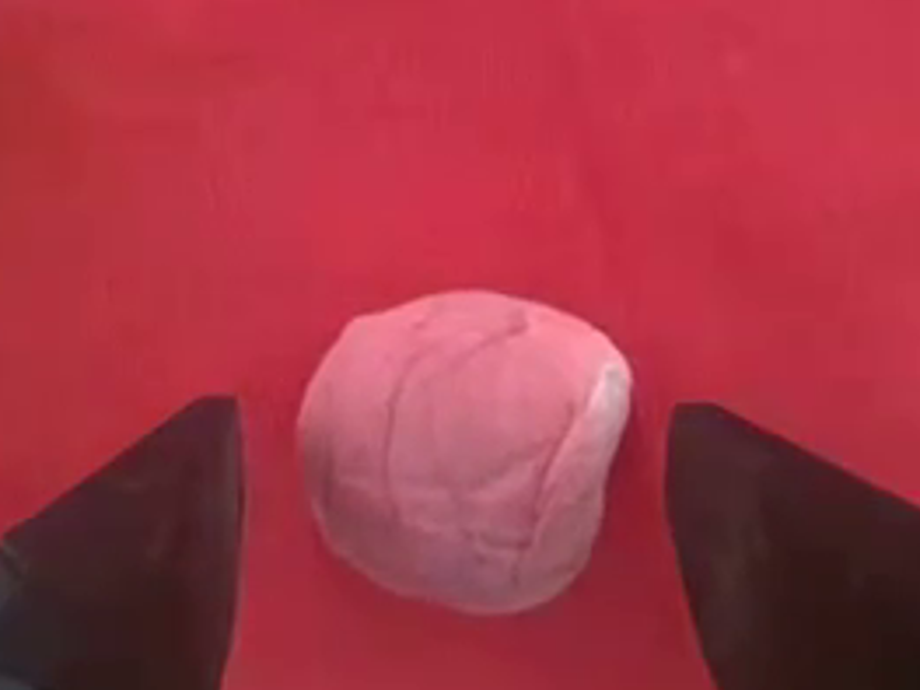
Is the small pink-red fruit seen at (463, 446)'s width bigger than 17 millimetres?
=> Yes
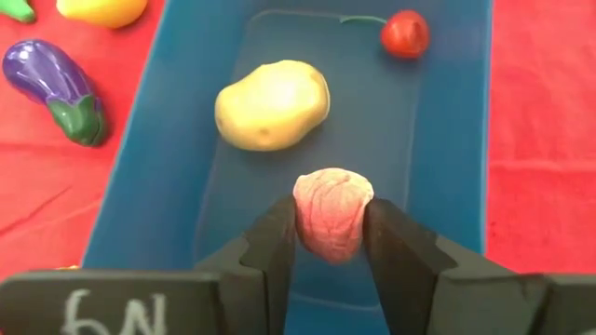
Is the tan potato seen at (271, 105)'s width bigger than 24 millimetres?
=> Yes
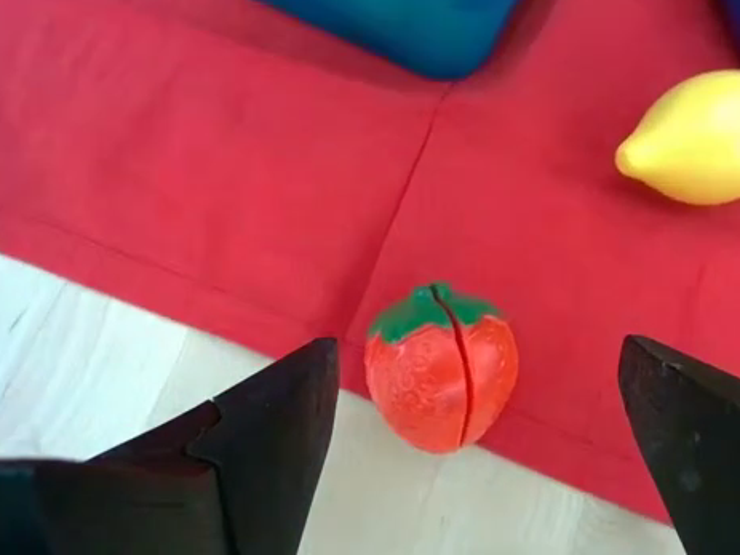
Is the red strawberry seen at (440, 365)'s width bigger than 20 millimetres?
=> Yes
